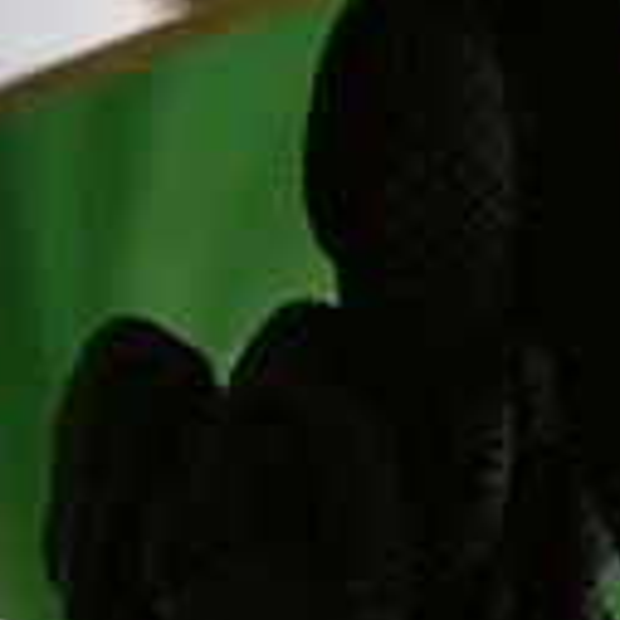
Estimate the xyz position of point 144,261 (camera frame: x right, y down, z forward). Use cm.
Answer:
(-36.6, -5.9, 131.4)

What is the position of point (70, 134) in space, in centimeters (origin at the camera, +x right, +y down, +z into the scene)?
(-50.9, -21.0, 129.5)

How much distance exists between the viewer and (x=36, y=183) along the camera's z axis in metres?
1.303

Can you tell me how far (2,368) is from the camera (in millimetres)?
1320

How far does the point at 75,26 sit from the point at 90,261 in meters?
1.012

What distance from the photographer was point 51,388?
1.324m

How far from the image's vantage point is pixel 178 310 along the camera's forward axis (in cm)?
132.2

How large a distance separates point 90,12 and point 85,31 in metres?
0.023

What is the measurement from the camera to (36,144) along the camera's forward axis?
1.298 metres

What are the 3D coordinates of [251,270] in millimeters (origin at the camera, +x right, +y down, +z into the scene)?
(-130, -49, 1322)

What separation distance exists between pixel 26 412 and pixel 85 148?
14.08 inches

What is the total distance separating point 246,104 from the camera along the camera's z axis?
129.6cm

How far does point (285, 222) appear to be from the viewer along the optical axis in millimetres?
1319

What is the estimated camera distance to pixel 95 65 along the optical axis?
0.417 m

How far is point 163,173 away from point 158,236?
0.080 metres

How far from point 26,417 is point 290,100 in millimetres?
713

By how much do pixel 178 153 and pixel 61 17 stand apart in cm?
97.0

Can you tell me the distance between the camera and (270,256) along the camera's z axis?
52.08 inches
